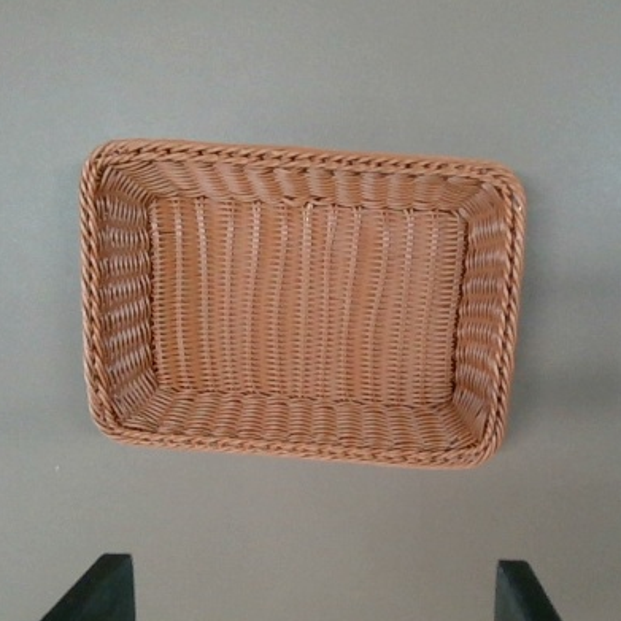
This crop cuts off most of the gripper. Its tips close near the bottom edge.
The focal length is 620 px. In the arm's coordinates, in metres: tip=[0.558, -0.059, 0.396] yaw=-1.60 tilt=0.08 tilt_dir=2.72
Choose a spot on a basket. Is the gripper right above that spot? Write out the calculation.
Basket: pixel (297, 302)
Where the gripper would land: (357, 357)
Gap right in the picture ≈ -0.051 m
Gap up in the picture ≈ 0.051 m
Picture right, in the arm's axes = (cos(yaw), sin(yaw)) = (cos(-1.60), sin(-1.60)) = (-0.029, -1.000)
Picture up, in the arm's axes = (-sin(yaw), cos(yaw)) = (1.000, -0.029)
Move = gap right × picture right + gap up × picture up = -0.051 × (-0.029, -1.000) + 0.051 × (1.000, -0.029) = (0.052, 0.050) m
New position = tip + move = (0.558, -0.059) + (0.052, 0.050) = (0.610, -0.009) m
Distance to move = √(0.052² + 0.050²) = 0.072 m
Lined up (within 0.02 m)? 0.072 ≥ 0.02, so no
